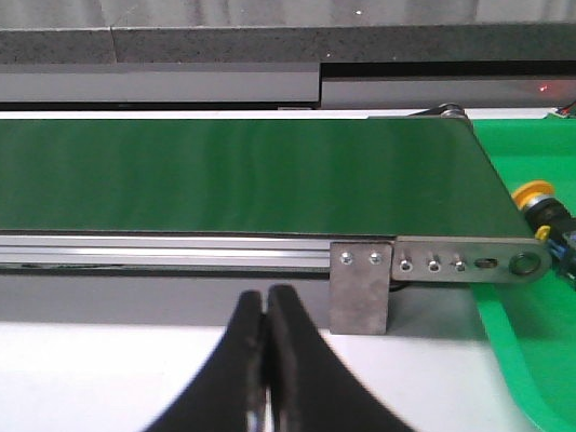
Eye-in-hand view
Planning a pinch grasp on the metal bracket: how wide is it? 33 millimetres
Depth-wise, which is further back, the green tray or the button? the button
